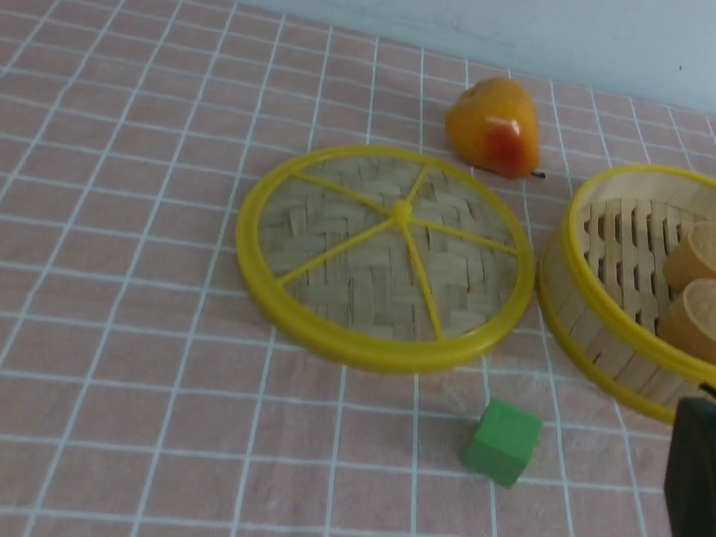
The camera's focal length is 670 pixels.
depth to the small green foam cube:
40.3 centimetres
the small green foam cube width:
3.6 centimetres
